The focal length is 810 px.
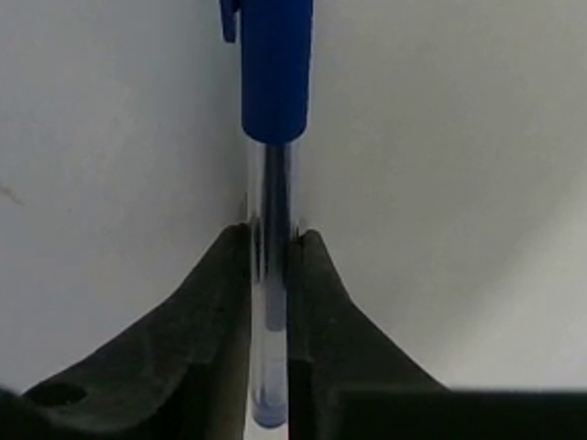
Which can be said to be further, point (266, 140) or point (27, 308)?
point (27, 308)

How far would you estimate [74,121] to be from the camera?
0.135 m

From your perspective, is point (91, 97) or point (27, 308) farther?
point (27, 308)

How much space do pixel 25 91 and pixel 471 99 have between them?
75mm

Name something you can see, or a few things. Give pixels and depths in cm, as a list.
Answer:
- blue pen (279, 9): 11.2 cm

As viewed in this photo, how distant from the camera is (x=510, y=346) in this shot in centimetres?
18.7

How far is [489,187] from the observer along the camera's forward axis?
15.2 centimetres

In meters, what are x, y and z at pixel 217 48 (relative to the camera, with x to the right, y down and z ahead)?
(-0.012, -0.027, 0.127)

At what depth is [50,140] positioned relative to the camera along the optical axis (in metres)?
0.137

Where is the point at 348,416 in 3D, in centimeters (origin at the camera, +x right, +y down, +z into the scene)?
(0.2, 0.8, 3.4)

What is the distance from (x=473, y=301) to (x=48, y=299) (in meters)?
0.089

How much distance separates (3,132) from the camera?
0.444ft

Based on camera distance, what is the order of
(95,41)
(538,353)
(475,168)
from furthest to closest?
(538,353) → (475,168) → (95,41)

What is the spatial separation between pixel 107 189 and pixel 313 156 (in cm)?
3.8

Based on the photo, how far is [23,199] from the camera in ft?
0.480

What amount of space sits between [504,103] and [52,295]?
0.096 m

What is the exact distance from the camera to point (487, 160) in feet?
0.483

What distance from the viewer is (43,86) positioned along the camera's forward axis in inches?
5.10
